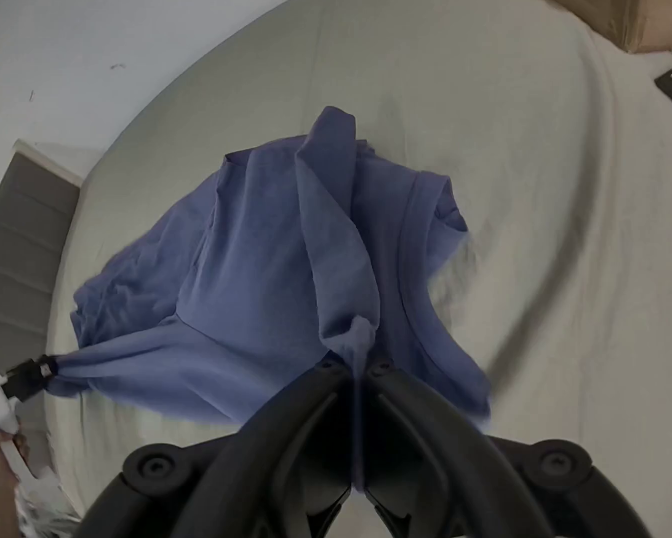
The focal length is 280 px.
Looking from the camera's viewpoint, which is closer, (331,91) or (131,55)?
(331,91)

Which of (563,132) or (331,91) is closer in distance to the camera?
(563,132)

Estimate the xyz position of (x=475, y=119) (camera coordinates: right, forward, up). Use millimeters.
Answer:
(126, 209, 132)

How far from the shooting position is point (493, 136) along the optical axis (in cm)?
19.8

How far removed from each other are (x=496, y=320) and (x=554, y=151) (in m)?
0.147

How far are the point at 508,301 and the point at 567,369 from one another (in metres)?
0.065

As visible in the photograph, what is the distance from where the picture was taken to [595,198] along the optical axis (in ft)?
0.491

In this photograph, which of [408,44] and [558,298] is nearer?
[558,298]

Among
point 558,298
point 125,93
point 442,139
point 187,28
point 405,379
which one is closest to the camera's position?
point 405,379

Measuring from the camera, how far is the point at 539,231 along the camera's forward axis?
0.167m

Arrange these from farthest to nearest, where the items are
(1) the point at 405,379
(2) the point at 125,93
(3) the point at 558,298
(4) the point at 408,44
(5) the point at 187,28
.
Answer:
(2) the point at 125,93
(5) the point at 187,28
(4) the point at 408,44
(3) the point at 558,298
(1) the point at 405,379

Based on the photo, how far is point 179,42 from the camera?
0.537 metres

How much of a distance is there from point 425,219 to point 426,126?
109 millimetres

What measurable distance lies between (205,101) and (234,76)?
79 mm

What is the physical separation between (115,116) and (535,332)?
1178mm

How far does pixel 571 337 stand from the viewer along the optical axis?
142 millimetres

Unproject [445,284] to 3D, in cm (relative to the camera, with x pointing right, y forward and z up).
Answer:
(7.6, 19.0, -1.2)

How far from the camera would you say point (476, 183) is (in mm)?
197

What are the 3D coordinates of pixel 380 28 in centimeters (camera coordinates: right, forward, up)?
(6.1, 30.6, 34.4)

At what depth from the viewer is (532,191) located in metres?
0.175

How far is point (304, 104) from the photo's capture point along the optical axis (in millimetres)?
314

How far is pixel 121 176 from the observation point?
574 millimetres

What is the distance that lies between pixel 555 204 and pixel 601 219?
0.040 meters
